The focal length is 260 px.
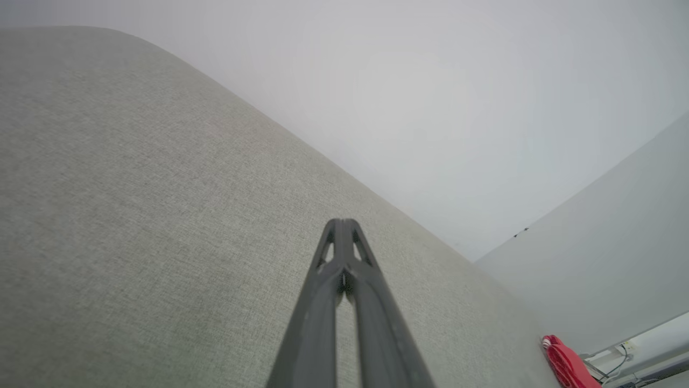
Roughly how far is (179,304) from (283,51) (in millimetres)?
471

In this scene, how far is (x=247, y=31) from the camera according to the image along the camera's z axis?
48.2 cm

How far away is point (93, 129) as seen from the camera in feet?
0.69

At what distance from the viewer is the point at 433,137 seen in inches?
22.69

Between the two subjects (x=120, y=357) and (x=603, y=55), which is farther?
(x=603, y=55)

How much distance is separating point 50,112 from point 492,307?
576 mm

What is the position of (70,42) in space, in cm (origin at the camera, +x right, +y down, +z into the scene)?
(-28.8, -15.1, 26.3)

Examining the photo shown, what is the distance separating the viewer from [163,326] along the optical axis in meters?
0.15

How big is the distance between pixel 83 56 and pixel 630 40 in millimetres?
793

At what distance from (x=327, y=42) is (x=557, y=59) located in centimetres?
41.7

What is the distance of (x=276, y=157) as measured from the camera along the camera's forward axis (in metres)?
0.34

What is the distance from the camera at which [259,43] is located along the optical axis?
492mm

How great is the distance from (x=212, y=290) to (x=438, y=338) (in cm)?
23.9

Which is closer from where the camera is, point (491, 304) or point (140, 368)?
point (140, 368)

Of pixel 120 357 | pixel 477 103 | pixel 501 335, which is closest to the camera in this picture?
pixel 120 357

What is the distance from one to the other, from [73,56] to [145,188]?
18.5 centimetres

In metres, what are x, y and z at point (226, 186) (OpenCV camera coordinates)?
(-0.111, 0.001, 0.252)

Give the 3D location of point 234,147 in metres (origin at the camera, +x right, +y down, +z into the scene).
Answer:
(-0.123, -0.043, 0.301)

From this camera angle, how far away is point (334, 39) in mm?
487

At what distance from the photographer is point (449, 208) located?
67.9cm

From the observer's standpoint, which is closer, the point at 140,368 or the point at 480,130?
the point at 140,368

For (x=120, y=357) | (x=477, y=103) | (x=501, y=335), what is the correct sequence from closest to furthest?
(x=120, y=357)
(x=501, y=335)
(x=477, y=103)

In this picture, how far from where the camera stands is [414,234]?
427 mm
